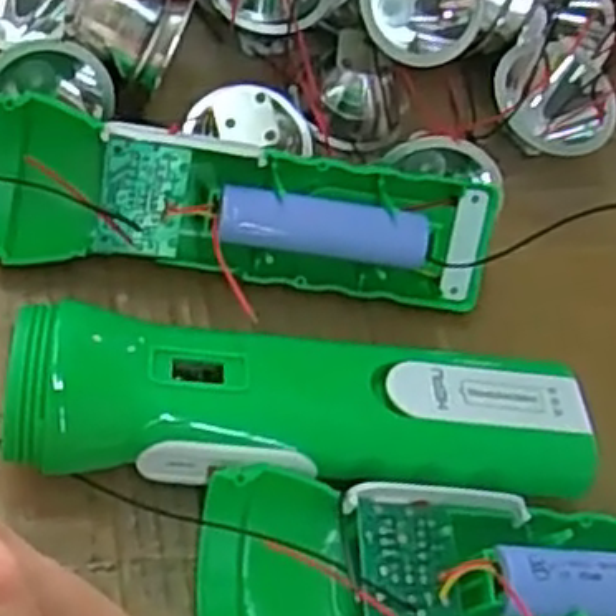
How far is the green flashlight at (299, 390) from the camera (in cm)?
28.7
